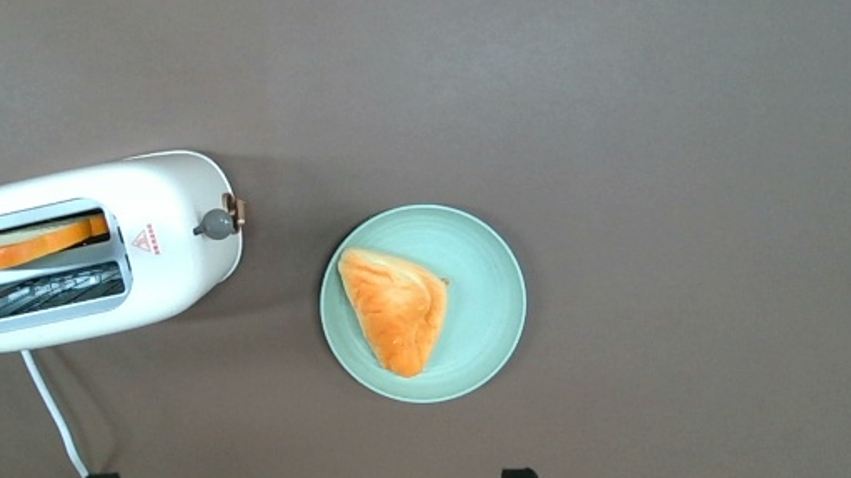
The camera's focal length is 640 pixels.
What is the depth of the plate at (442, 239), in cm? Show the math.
Physical size ≈ 20.3 cm
Opposite edges: (320, 303), (527, 303)
Apparent size = 527 - 320 = 207 px
Depth = focal length × physical size / apparent size = 640 × 20.3 / 207 = 62.8 cm
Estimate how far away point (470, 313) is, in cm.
64.4
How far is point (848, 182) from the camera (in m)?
0.611
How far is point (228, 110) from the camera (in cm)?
62.3
